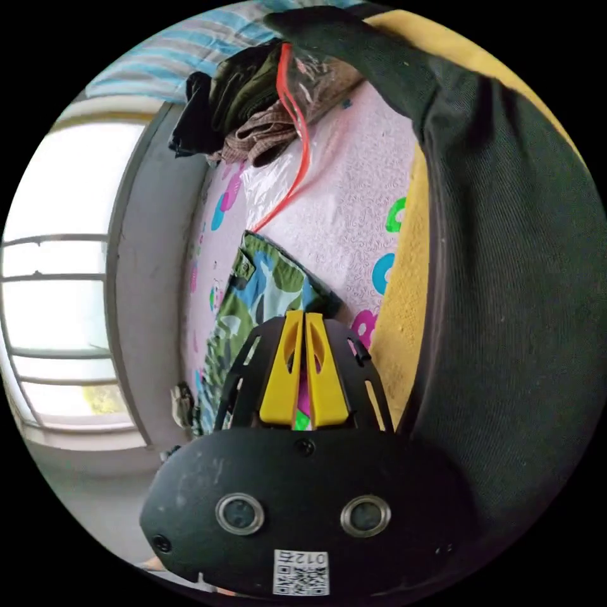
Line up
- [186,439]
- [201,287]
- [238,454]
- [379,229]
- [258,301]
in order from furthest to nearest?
[186,439], [201,287], [258,301], [379,229], [238,454]

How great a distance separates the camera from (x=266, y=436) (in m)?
0.046

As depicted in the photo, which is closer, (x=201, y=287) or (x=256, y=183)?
(x=256, y=183)

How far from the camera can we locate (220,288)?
1.649 ft

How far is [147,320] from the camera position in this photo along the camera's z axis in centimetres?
89.9

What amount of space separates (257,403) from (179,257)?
120.6 cm

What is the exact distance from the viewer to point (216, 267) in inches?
21.11

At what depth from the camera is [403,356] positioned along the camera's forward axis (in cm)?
13.8

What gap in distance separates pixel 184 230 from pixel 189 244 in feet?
0.343

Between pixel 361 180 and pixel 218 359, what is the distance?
548 millimetres

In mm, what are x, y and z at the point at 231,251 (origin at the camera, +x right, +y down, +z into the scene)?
(-192, -157, 454)

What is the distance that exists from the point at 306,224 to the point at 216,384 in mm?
556

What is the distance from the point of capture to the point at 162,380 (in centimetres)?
103.3

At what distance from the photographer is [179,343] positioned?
110.7cm

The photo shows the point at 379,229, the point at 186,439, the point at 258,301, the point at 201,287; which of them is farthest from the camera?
the point at 186,439

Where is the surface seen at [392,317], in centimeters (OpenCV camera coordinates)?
(8.2, 0.8, 14.7)

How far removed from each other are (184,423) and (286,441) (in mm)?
1320

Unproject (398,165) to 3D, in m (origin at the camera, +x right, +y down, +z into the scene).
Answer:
(0.118, -0.172, 0.153)

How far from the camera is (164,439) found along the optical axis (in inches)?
38.55

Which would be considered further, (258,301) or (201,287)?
(201,287)

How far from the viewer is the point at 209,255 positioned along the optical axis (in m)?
0.599

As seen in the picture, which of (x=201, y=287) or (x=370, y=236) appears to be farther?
(x=201, y=287)

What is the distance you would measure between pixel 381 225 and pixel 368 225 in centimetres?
1.7
